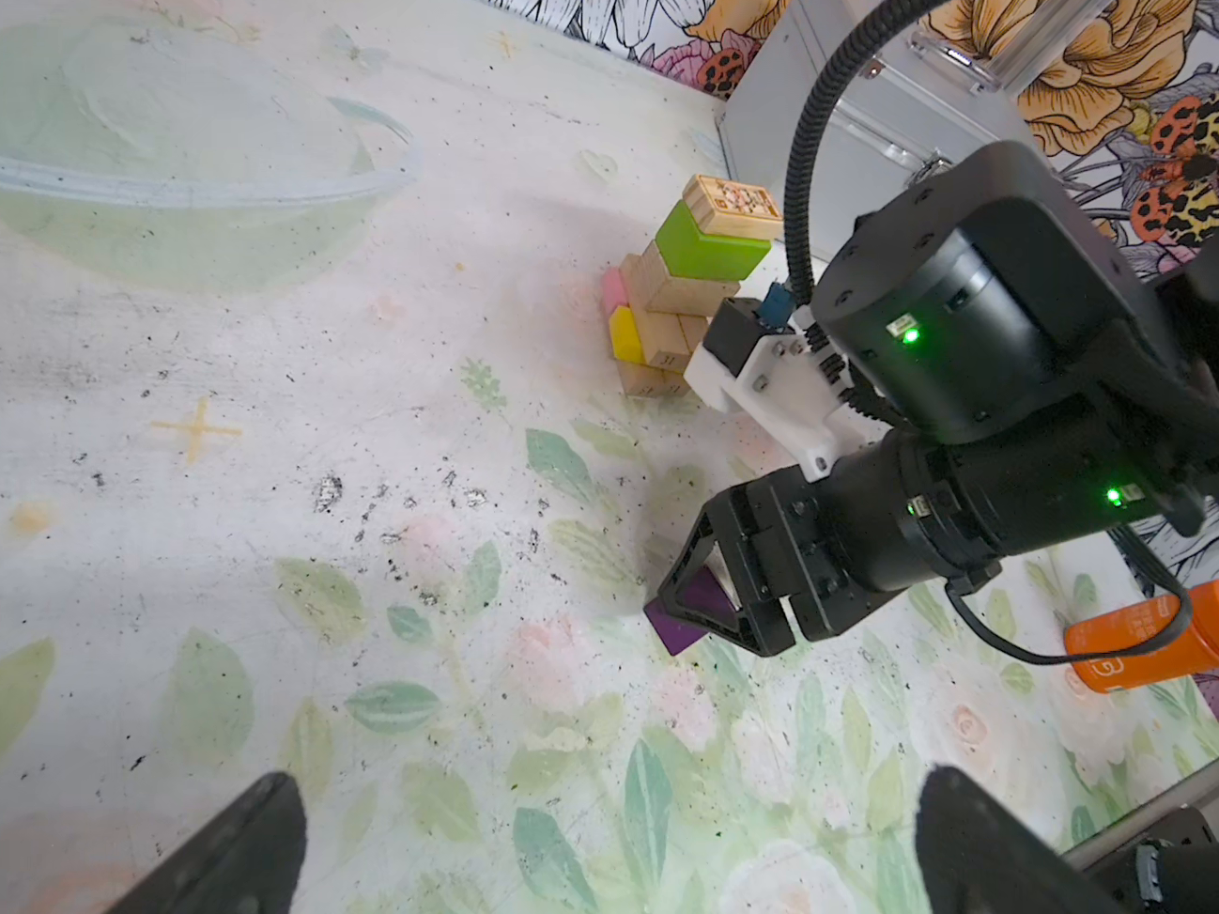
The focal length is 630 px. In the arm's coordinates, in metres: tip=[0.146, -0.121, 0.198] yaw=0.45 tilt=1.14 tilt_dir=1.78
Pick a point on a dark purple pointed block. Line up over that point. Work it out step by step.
Dark purple pointed block: at (676, 627)
Spot straight below the gripper: (367, 885)
Gap right in the image ≈ 0.138 m
Gap up in the image ≈ 0.112 m
Image right, in the arm's axes = (cos(yaw), sin(yaw)) = (cos(0.45), sin(0.45)) = (0.900, 0.435)
Image up, in the arm's axes = (-sin(yaw), cos(yaw)) = (-0.435, 0.900)
Move = gap right × image right + gap up × image up = 0.138 × (0.900, 0.435) + 0.112 × (-0.435, 0.900) = (0.075, 0.161) m
Target = tip + move = (0.146, -0.121) + (0.075, 0.161) = (0.221, 0.040) m
Length of the move = √(0.075² + 0.161²) = 0.178 m
Lined up to begin with (within 0.02 m)? 0.178 ≥ 0.02, so no
